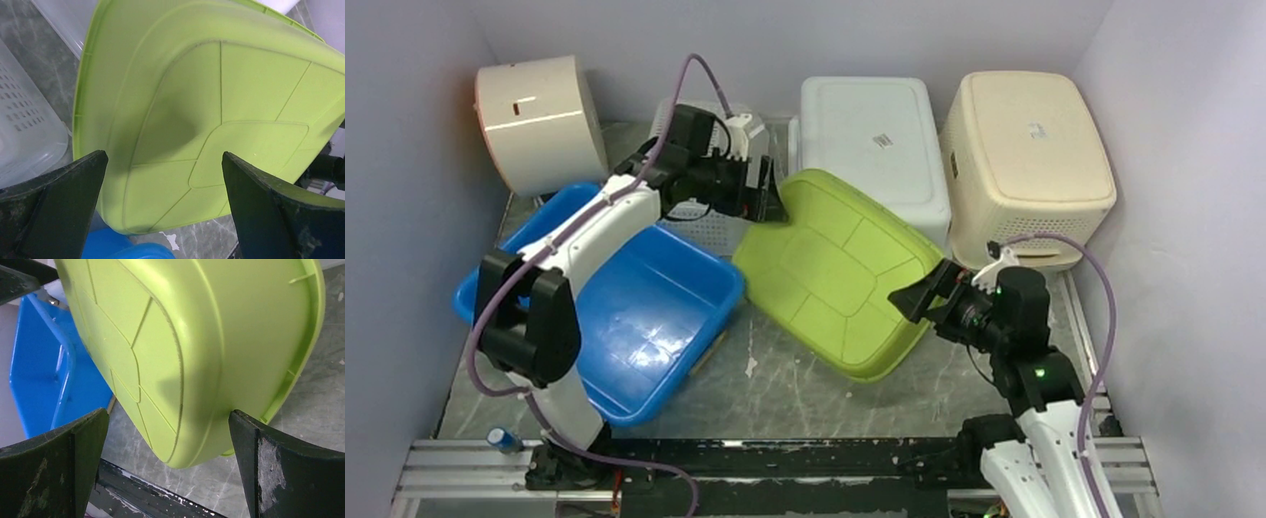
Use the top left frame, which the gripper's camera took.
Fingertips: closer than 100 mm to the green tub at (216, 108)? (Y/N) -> Y
